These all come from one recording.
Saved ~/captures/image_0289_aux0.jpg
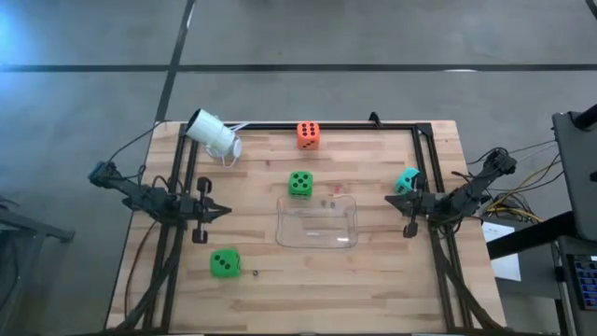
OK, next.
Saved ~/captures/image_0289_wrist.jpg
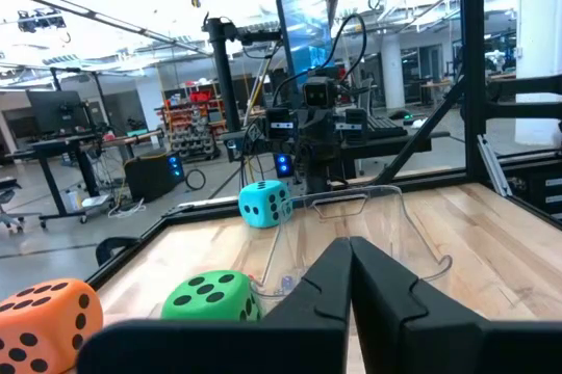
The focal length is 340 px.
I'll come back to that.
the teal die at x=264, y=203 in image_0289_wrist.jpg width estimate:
114 mm
